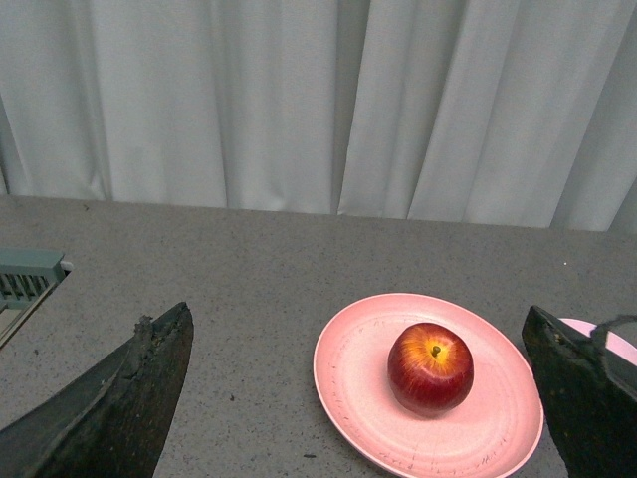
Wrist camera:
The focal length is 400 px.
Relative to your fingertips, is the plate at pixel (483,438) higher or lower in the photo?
lower
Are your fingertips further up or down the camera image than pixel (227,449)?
up
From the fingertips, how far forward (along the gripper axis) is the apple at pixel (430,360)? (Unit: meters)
0.17
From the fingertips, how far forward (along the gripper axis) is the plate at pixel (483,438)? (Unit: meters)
0.15
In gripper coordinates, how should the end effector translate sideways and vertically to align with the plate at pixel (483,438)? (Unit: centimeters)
14 right, 27 down
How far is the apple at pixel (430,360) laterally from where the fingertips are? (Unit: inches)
4 right
